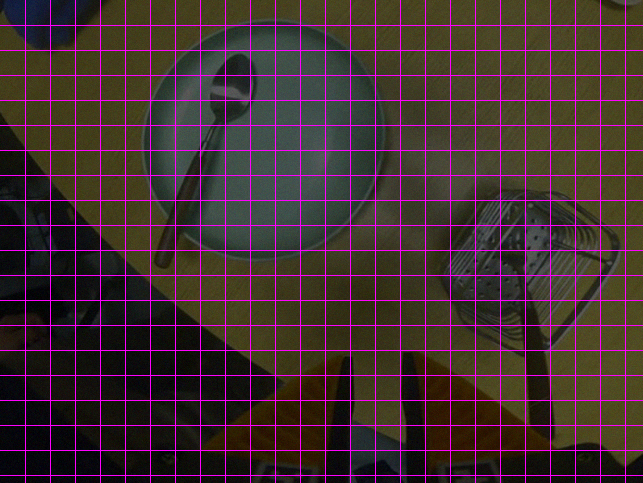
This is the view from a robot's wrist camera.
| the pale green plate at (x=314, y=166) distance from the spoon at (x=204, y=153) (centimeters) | 8.8 |
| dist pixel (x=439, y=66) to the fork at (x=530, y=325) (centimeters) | 23.3 |
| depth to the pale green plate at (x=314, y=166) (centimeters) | 30.6 |
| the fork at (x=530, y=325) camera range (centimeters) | 20.7 |
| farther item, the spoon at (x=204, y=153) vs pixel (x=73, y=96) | pixel (x=73, y=96) |
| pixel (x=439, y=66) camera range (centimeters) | 27.9 |
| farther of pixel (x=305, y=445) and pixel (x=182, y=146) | pixel (x=182, y=146) |
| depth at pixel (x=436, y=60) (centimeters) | 27.9 |
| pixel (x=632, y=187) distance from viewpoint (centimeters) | 25.8 |
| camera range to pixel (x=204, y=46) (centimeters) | 28.6 |
